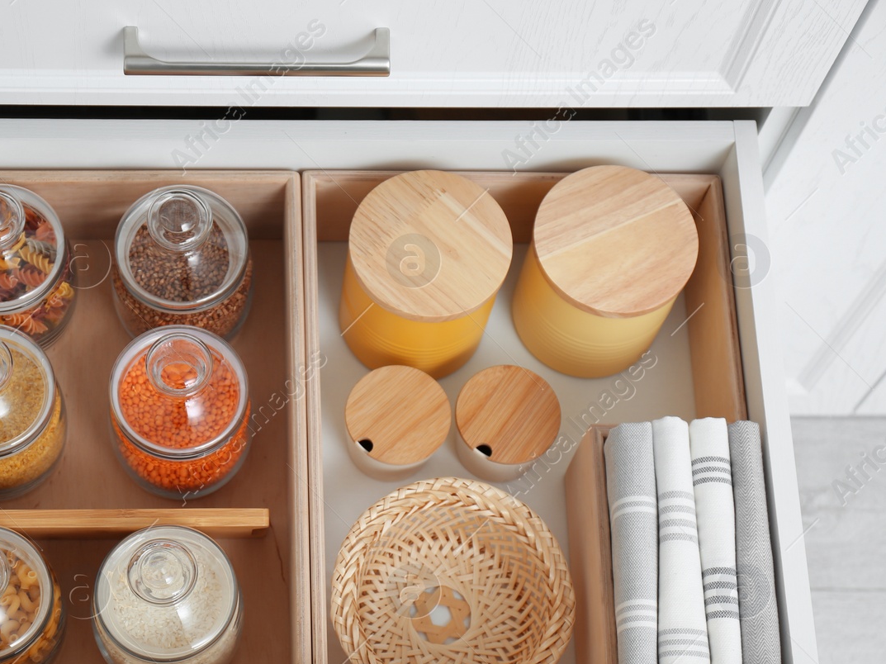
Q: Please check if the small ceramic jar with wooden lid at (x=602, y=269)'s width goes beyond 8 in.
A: No
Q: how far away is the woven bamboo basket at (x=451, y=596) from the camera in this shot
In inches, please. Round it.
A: It's about 41 in away.
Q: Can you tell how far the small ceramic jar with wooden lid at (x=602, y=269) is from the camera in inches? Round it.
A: Approximately 40 in.
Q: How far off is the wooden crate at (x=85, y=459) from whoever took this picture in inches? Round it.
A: Approximately 42 in.
